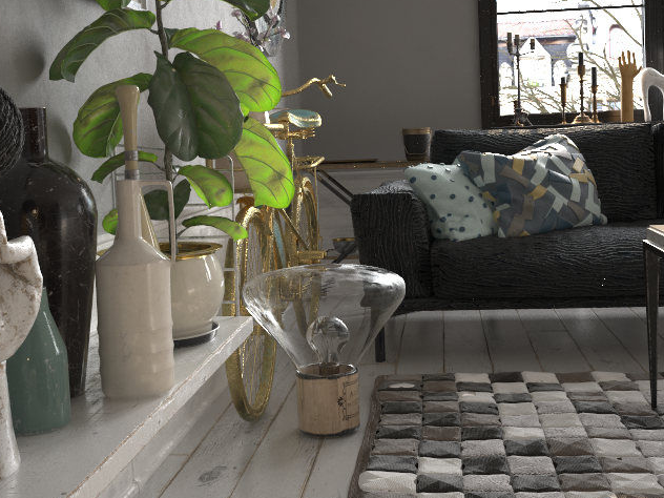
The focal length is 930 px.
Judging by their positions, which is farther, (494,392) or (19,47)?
(494,392)

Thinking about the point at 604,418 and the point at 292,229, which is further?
the point at 292,229

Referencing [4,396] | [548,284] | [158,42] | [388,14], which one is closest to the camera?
[4,396]

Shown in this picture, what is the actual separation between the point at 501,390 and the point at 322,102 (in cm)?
241

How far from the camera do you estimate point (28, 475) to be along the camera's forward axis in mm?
1126

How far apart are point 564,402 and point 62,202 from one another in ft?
5.45

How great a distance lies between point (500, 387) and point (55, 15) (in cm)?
169

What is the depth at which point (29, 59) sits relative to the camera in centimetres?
165

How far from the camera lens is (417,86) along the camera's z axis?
4727 millimetres

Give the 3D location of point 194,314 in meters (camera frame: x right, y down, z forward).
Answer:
(-0.26, 0.12, 1.76)

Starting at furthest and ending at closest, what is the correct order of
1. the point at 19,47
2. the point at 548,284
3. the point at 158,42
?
the point at 548,284
the point at 158,42
the point at 19,47

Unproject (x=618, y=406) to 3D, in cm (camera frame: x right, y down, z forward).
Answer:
(77, 42, 255)

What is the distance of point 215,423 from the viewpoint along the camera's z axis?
2604 millimetres

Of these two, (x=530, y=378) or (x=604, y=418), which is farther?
(x=530, y=378)

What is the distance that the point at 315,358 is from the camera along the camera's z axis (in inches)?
93.8

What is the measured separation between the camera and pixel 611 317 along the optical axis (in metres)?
3.80

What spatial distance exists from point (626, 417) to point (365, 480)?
796 millimetres

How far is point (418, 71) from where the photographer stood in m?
4.72

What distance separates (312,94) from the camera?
189 inches

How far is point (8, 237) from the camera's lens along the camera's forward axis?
136 cm

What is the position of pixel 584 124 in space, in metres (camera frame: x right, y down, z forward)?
(1.27, -0.63, 4.65)

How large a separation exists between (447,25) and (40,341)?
3.75m

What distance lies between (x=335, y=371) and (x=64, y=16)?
44.0 inches
